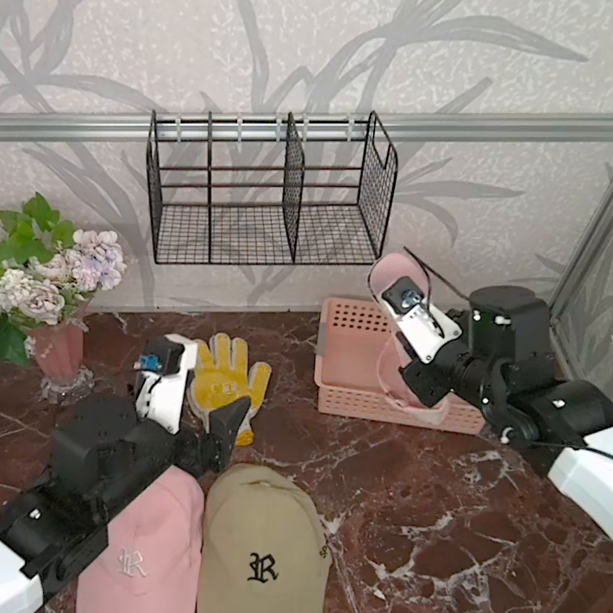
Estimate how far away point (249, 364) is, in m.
1.142
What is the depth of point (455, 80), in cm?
93.4
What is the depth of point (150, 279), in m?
1.217
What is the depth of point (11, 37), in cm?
87.8
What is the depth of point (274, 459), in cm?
102.6
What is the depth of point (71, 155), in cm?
101.6
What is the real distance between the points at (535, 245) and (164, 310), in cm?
70.7
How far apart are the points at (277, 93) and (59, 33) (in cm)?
31.9
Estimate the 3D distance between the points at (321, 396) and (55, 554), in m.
0.613
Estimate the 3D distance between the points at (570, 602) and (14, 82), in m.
1.079
